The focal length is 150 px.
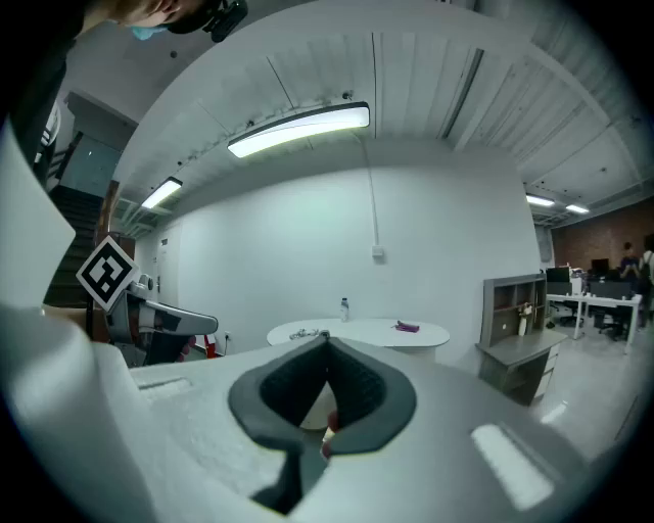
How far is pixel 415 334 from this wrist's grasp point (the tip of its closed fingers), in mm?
1060

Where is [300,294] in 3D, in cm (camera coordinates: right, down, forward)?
(-25.4, 34.0, 148.1)

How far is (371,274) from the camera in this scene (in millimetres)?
1356

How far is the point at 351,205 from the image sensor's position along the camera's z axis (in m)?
1.46

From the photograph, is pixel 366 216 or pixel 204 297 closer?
pixel 366 216

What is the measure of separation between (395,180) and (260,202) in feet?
5.03

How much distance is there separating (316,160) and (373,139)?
0.72 m

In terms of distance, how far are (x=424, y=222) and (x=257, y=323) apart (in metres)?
2.02

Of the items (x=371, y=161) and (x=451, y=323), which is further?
(x=371, y=161)

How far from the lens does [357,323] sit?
1216 millimetres

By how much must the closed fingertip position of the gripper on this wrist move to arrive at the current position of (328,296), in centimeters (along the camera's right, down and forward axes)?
(2.3, 29.1, 131.4)

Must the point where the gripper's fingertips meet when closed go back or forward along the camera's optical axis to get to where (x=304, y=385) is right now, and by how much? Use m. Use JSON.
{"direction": "back", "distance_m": 0.026}

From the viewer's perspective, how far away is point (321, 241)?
148.6cm

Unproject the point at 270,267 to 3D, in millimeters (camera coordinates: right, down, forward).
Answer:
(-599, 74, 1580)

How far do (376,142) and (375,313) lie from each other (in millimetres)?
1829

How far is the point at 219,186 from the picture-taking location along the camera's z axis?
75.53 inches

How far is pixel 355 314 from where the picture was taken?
1.35 m

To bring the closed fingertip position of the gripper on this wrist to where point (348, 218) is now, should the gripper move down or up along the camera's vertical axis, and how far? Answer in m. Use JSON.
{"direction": "up", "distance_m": 0.459}

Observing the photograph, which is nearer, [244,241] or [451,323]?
[451,323]

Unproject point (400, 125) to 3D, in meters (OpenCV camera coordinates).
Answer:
(0.791, -1.460, 1.257)

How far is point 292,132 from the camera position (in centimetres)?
104.1

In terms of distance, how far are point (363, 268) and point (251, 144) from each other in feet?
4.95

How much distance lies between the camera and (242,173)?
1828 millimetres

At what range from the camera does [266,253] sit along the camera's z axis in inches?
63.17

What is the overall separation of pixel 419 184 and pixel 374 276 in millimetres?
1040
